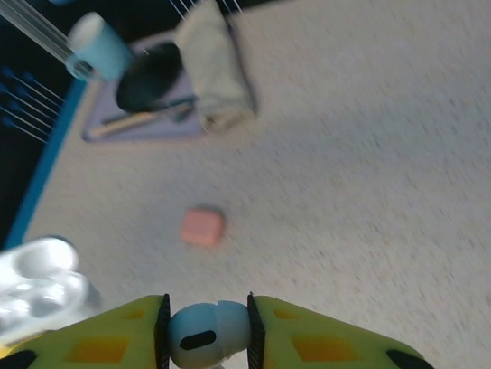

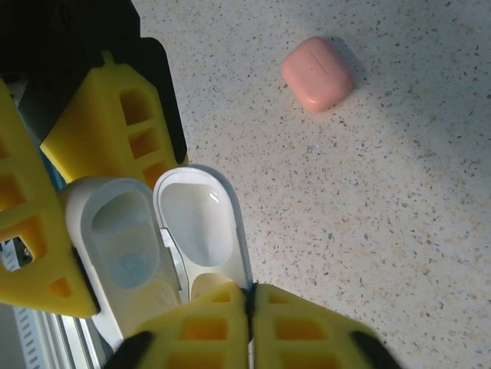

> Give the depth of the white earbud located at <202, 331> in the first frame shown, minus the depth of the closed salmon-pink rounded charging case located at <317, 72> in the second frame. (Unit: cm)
-15.4
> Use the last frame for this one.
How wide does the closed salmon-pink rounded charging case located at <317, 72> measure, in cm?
4.4
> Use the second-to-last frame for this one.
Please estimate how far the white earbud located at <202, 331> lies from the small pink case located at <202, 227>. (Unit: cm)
35.7
